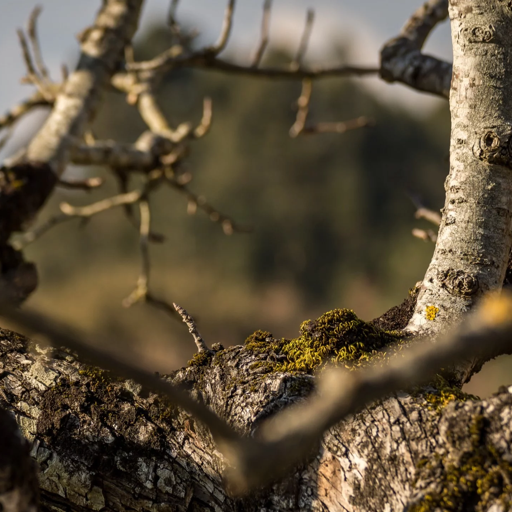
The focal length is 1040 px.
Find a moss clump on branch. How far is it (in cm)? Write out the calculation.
Location: (322, 344)
Edge pixels: (247, 349), (403, 334)
Size in the image = √((403 - 247)² + (349 - 334)²) = 157 px
True size ≈ 9.7 cm
Distance = focal length · true size / size in the image = 1040 · 9.7 / 157 = 64.3 cm
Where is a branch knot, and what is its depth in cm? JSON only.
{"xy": [504, 148], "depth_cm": 64.6}
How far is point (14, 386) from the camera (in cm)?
66.8
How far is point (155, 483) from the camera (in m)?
0.618
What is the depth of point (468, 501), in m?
0.532
